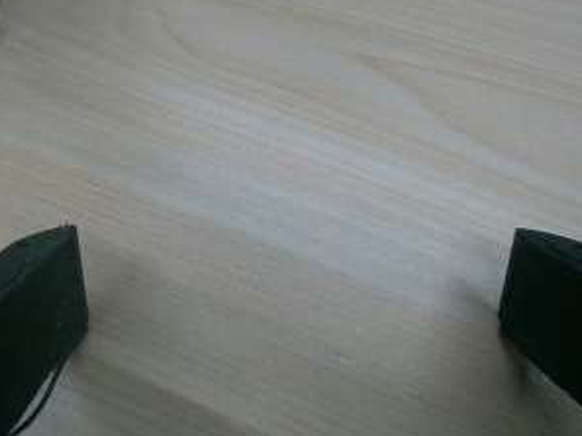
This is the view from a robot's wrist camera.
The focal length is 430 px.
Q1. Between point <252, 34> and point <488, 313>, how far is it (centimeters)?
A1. ~10.6 cm

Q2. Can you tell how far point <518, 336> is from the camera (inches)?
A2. That's 3.6 in.

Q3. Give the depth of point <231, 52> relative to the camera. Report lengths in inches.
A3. Point <231, 52> sits about 5.3 in away.

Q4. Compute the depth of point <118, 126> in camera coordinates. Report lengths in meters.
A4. 0.118 m, roughly.

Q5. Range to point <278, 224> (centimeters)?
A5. The camera is 10.8 cm from point <278, 224>.

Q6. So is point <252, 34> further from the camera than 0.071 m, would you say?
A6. yep

